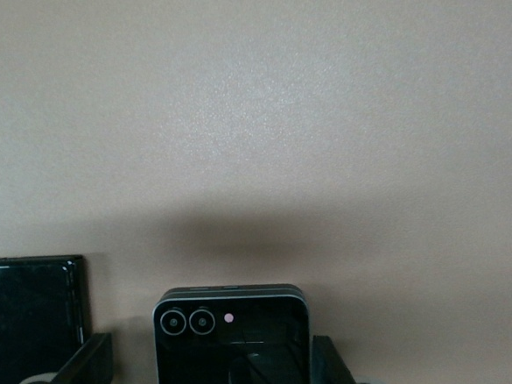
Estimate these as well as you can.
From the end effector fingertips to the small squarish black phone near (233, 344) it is 1.5cm.
